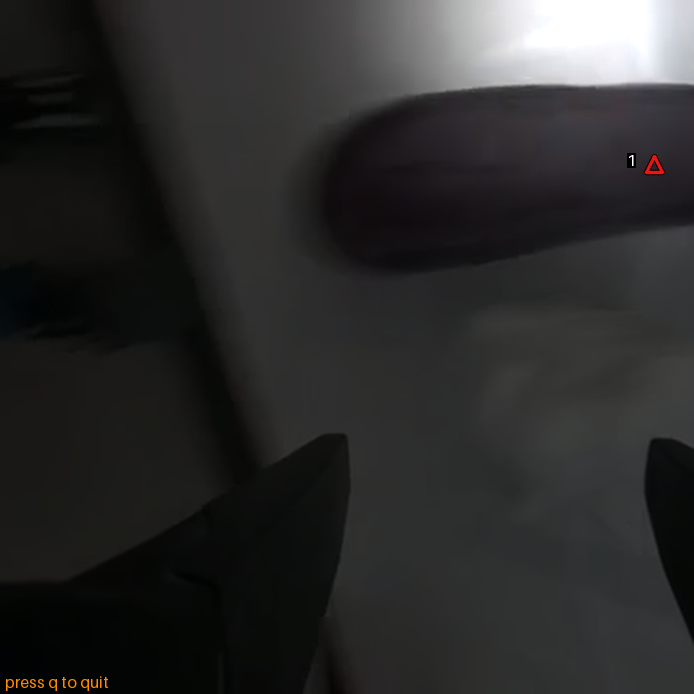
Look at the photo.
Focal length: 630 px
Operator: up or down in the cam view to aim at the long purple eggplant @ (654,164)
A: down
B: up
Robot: B
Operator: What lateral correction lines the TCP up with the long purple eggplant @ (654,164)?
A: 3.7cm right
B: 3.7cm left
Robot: A
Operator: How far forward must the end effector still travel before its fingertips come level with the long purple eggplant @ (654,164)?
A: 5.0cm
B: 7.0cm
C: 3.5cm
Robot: A
